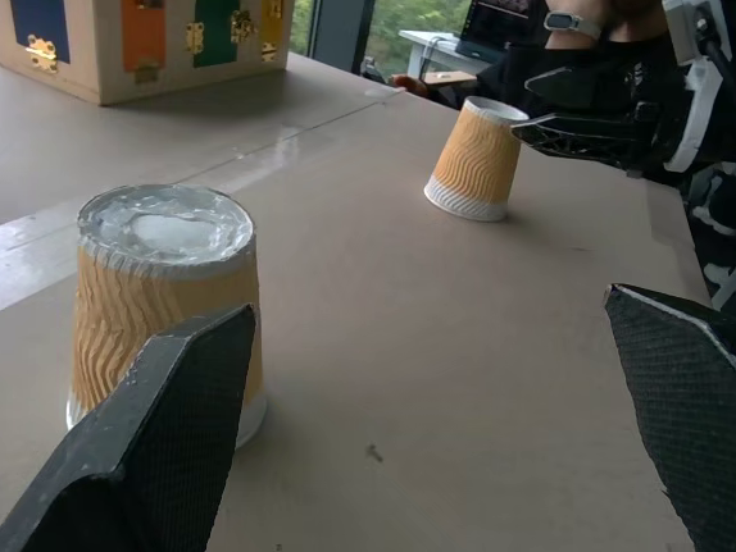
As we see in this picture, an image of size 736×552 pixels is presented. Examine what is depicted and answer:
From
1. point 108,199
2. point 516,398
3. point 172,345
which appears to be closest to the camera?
point 172,345

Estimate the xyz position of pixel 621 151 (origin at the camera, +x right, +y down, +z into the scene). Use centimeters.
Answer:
(15.6, -7.7, 30.7)

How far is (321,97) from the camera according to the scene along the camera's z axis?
601mm

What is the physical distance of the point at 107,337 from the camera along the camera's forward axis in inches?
5.95

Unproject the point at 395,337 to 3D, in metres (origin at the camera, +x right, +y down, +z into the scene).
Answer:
(0.015, 0.033, 0.266)

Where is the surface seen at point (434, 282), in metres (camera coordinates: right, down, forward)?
(0.042, 0.004, 0.320)

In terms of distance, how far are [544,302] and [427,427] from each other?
149 millimetres

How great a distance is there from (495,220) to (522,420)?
0.22 m

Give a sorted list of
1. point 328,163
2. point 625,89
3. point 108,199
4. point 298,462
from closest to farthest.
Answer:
point 108,199 → point 298,462 → point 625,89 → point 328,163

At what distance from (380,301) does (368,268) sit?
0.04 metres

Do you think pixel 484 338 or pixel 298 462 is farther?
pixel 484 338

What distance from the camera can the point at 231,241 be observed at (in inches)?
6.21

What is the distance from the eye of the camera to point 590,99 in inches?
12.06

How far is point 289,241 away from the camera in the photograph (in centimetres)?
32.4

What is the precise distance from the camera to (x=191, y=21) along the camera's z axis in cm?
47.8

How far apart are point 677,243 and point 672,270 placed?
0.238 feet

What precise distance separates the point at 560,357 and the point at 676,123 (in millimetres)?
150

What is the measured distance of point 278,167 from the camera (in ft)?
1.36

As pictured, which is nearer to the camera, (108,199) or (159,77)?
(108,199)

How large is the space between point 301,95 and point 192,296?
1.620 ft

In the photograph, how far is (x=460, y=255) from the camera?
35.8 centimetres

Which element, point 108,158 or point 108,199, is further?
point 108,158

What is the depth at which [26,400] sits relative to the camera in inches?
7.45
